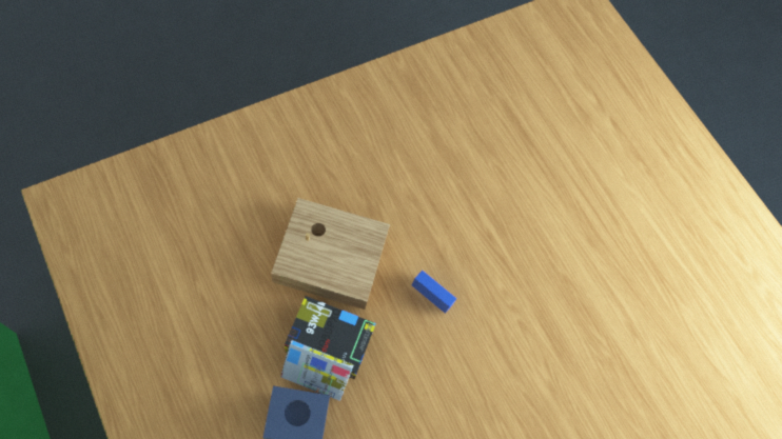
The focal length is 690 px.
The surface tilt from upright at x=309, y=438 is 90°.
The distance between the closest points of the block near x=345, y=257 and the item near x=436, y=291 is 6.3 cm.
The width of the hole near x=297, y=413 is 3.8 cm.
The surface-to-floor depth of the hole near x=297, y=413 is 1.4 cm.
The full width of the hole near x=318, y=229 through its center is 2.4 cm.
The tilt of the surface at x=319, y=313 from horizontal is 0°.
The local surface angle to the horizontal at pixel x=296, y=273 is 1°.
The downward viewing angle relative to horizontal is 64°.
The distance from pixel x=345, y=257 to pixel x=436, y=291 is 15.8 cm.
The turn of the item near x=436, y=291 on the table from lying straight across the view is 40°.
